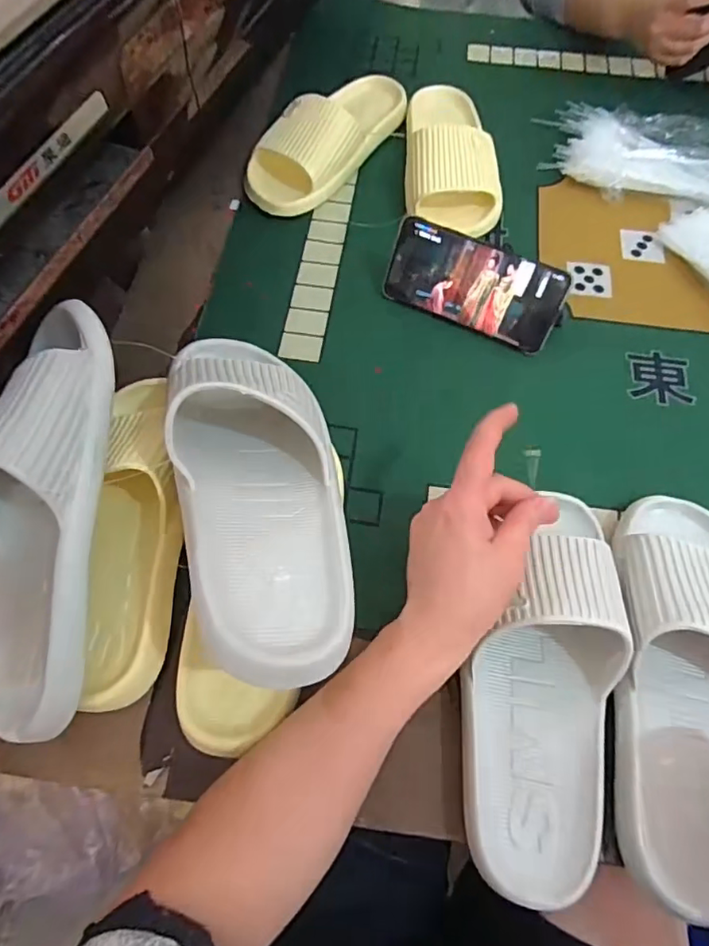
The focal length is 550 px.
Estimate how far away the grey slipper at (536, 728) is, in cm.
36.1
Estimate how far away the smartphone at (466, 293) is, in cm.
50.8
